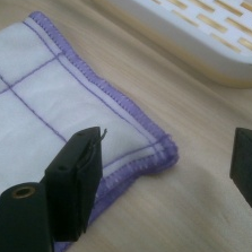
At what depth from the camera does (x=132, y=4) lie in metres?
0.16

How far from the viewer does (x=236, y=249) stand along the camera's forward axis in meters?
0.12

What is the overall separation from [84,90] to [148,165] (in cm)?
6.3

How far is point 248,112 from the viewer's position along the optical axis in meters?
0.14

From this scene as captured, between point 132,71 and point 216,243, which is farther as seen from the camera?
point 132,71

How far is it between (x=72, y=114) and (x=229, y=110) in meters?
0.10

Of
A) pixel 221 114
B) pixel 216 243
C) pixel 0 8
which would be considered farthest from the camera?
pixel 0 8

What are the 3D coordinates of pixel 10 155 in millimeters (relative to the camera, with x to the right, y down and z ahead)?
(-68, 17, 151)

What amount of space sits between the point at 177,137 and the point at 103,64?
2.78 inches

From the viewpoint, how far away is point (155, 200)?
13.2cm

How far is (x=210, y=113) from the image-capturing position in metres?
0.15

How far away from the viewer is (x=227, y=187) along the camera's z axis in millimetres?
130

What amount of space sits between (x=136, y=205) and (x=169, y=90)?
73 millimetres

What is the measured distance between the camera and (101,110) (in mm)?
150

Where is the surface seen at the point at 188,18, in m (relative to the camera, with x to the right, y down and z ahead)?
(0.041, -0.071, 0.159)

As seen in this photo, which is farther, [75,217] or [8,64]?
[8,64]

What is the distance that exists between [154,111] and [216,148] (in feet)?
0.14

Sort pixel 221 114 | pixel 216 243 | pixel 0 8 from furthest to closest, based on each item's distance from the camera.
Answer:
pixel 0 8 → pixel 221 114 → pixel 216 243

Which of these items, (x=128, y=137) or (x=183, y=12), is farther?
(x=183, y=12)

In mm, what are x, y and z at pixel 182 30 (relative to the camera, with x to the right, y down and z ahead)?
(33, -57, 142)

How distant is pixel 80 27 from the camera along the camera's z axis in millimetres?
182

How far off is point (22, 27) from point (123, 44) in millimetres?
66

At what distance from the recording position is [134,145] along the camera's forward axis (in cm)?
13.4
